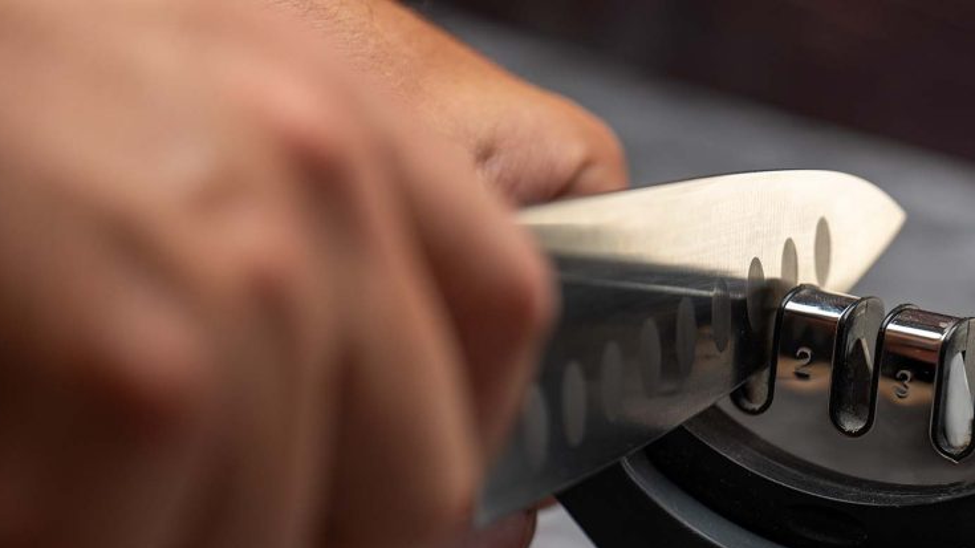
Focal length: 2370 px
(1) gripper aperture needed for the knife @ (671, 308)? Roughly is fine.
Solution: 5 centimetres
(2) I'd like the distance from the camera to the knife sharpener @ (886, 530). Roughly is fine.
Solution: 53 centimetres
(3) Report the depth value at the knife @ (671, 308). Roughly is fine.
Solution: 50 centimetres
